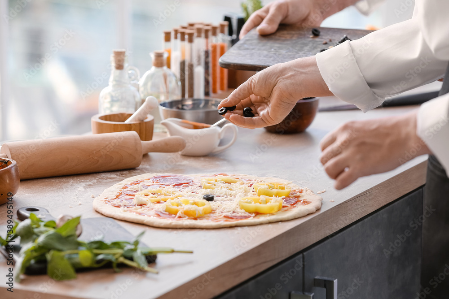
[INFO] dist the wooden bowl at (x=121, y=126) to the white ceramic gravy boat at (x=199, y=136) (centimetres): 13
[INFO] dist the metal mixing bowl at (x=191, y=110) to the glass bottle with cork stopper at (x=159, y=84) (centimetres): 9
[INFO] longest side of the white ceramic gravy boat (centimetres): 13
[INFO] the wooden bowl at (x=121, y=126) vs the unbaked pizza farther: wooden bowl
[INFO] the wooden bowl at (x=121, y=126) major axis length (centimetres): 10
[INFO] the glass bottle with cork stopper at (x=159, y=84) aperture needed (centimetres): 8
[INFO] the glass bottle with cork stopper at (x=159, y=84) long side (centimetres): 16
[INFO] length estimate for the unbaked pizza (centimetres): 31
